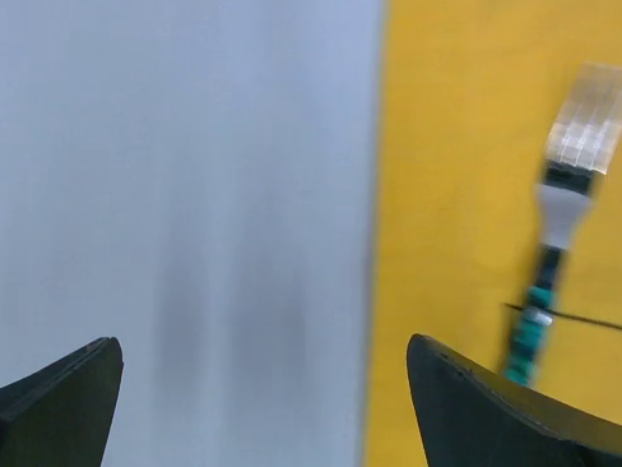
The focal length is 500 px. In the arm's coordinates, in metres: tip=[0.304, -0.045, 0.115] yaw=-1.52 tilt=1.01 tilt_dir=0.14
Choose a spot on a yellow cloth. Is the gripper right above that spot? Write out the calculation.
Yellow cloth: pixel (486, 55)
Where the gripper would land: (292, 351)
Error right in the image ~ 0.096 m
Error up in the image ~ 0.141 m
Image right, in the arm's axes = (cos(yaw), sin(yaw)) = (cos(-1.52), sin(-1.52)) = (0.051, -0.999)
Image up, in the arm's axes = (-sin(yaw), cos(yaw)) = (0.999, 0.051)
Move = error right * image right + error up * image up = 0.096 * (0.051, -0.999) + 0.141 * (0.999, 0.051) = (0.146, -0.089) m
Goal = tip + move = (0.304, -0.045) + (0.146, -0.089) = (0.450, -0.134) m
Distance to move = sqrt(0.146**2 + (-0.089)**2) = 0.171 m
Lined up (within 0.02 m)? 0.171 >= 0.02, so no
